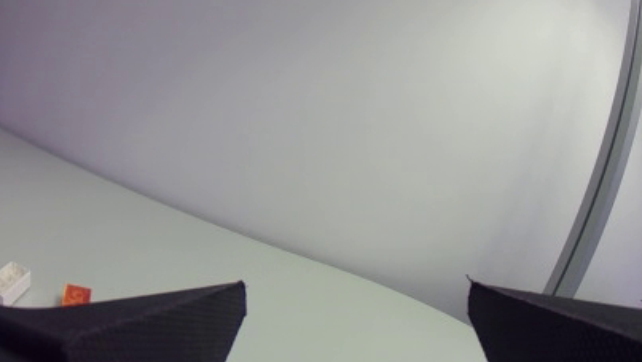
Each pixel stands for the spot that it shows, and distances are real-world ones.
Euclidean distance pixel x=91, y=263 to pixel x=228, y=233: 36.0 cm
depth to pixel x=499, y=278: 83.2 cm
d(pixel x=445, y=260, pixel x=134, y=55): 88.7 cm
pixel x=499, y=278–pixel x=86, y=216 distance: 93.7 cm
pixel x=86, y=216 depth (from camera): 53.5 cm
